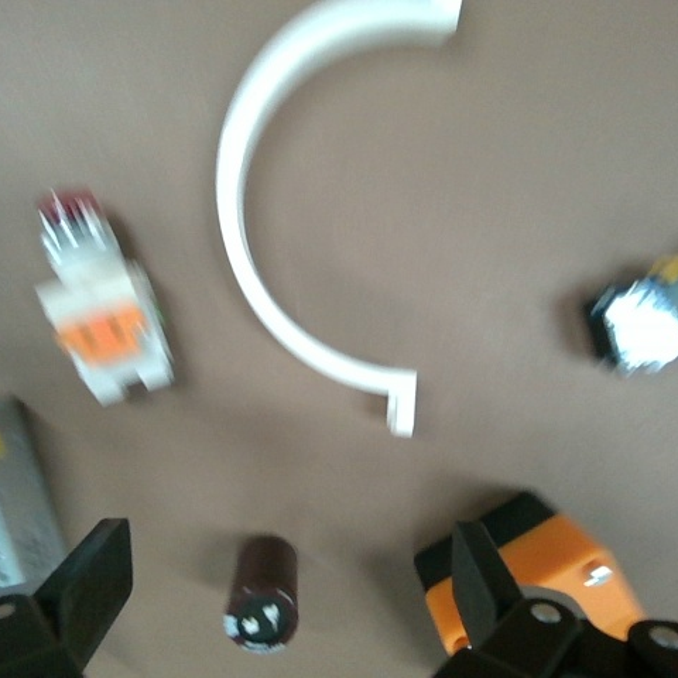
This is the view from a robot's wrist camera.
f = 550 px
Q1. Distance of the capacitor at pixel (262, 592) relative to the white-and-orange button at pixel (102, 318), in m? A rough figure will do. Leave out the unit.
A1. 0.13

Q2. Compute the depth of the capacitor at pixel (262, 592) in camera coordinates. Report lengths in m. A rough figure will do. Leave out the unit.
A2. 0.22

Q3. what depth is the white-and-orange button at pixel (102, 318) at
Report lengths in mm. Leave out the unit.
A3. 218

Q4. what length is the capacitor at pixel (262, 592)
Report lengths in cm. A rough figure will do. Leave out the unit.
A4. 5

